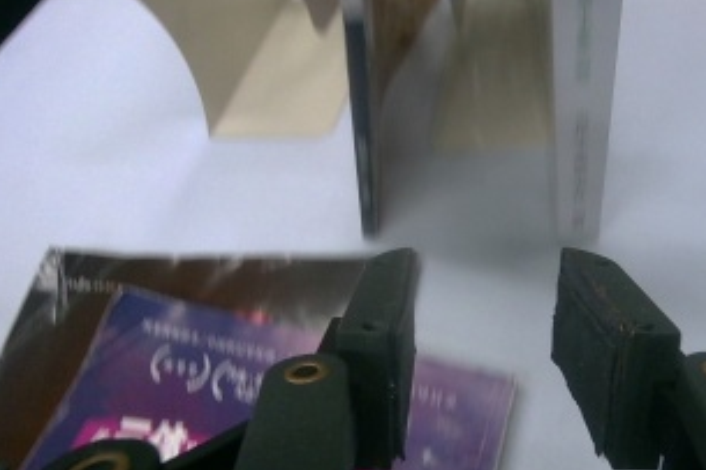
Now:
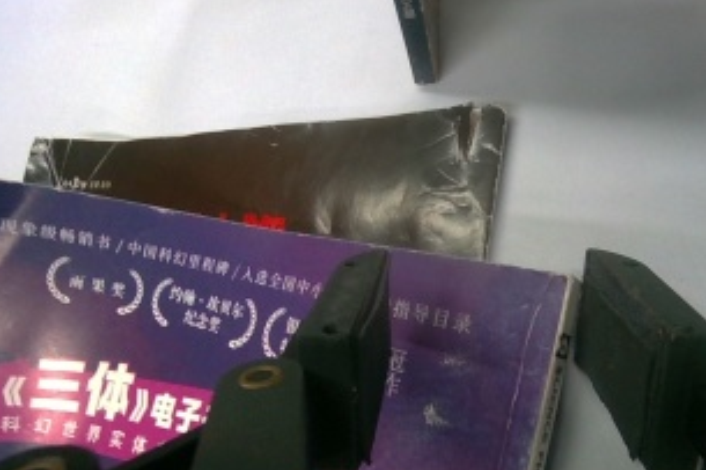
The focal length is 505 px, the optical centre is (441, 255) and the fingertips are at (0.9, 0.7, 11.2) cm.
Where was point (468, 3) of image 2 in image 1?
[401, 186]
